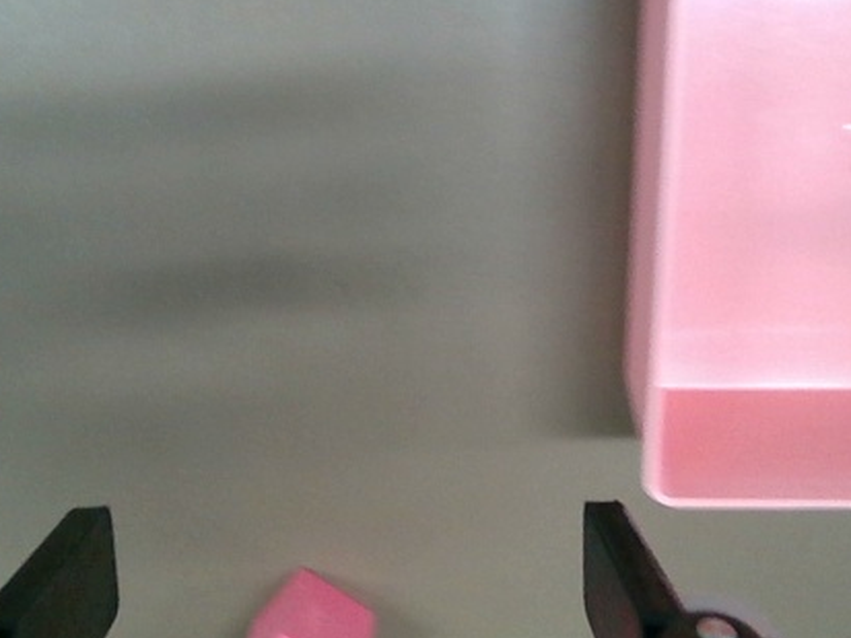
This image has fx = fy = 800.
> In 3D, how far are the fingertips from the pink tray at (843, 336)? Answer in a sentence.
Measured at the fingertips, my distance to the pink tray is 38.7 centimeters.
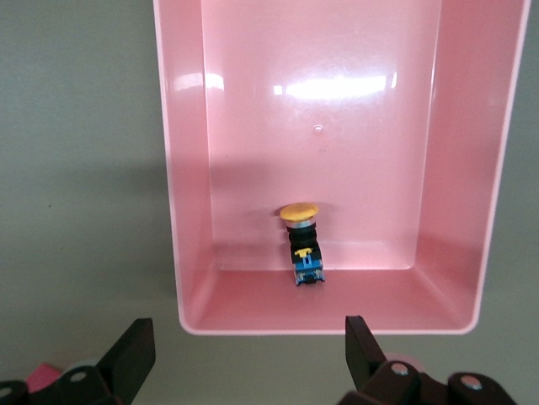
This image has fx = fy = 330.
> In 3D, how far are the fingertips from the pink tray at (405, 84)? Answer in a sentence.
Measured at the fingertips, my distance to the pink tray is 26.6 centimeters.
